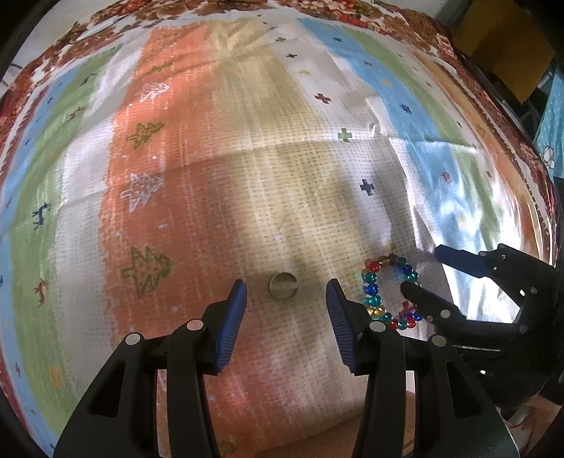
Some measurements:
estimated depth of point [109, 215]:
135 millimetres
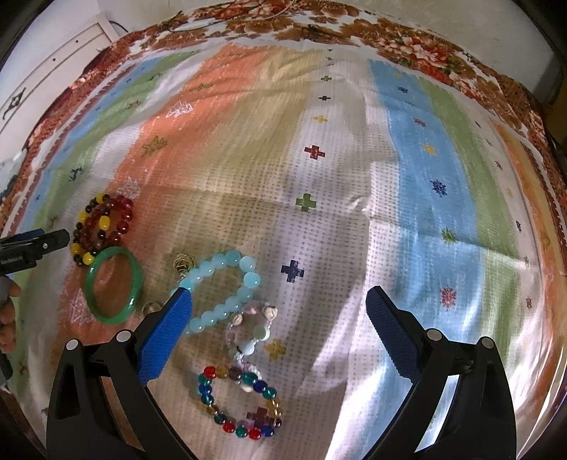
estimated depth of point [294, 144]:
204 millimetres
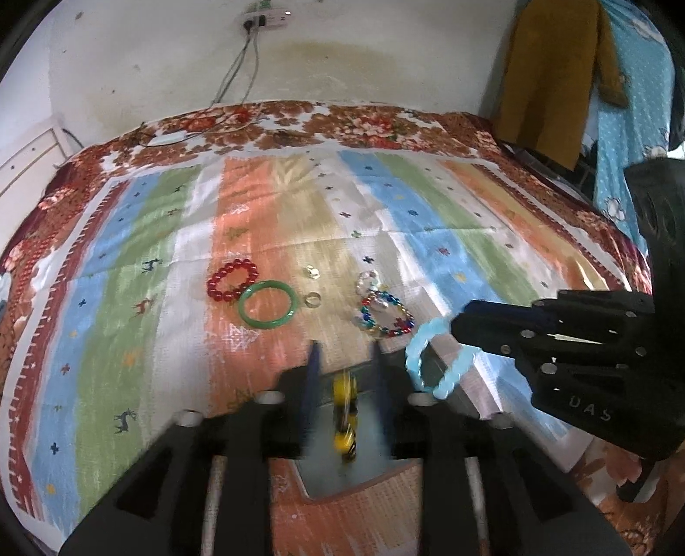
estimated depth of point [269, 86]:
818 millimetres
